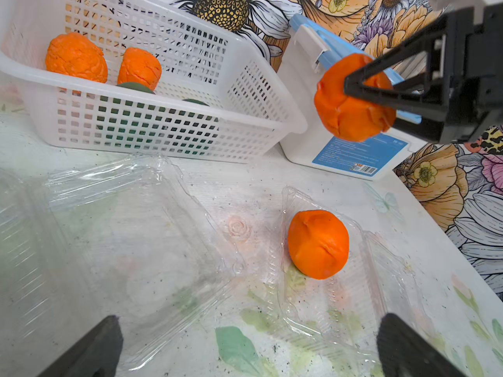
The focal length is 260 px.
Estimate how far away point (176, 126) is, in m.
0.302
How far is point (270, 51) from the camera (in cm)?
56.9
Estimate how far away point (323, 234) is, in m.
0.305
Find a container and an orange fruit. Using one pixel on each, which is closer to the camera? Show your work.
Container: at (314, 51), depth ~ 41.5 cm
Orange fruit: at (317, 233), depth ~ 30.6 cm
Depths: 30.6 < 41.5
Answer: orange fruit
